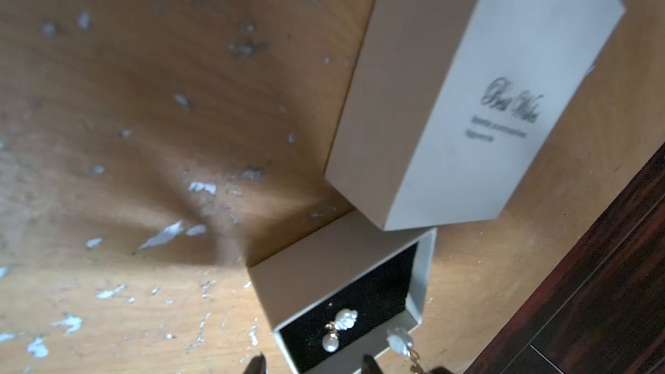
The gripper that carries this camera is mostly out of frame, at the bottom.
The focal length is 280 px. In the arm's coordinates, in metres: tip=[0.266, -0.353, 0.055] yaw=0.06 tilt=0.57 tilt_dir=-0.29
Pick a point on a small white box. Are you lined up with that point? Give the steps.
Small white box: pixel (340, 264)
Where the gripper would land: (281, 329)
Offset right in the picture ≈ 0.029 m
Offset up in the picture ≈ 0.015 m
Picture right, in the arm's axes = (cos(yaw), sin(yaw)) = (cos(0.06), sin(0.06)) = (0.998, 0.060)
Picture up, in the arm's axes = (-sin(yaw), cos(yaw)) = (-0.060, 0.998)
Move = offset right * picture right + offset up * picture up = 0.029 * (0.998, 0.060) + 0.015 * (-0.060, 0.998) = (0.028, 0.017) m
New position = tip + move = (0.266, -0.353) + (0.028, 0.017) = (0.294, -0.336) m
Length of the move = sqrt(0.028^2 + 0.017^2) = 0.033 m
Lined up (within 0.02 m)? 0.033 >= 0.02, so no
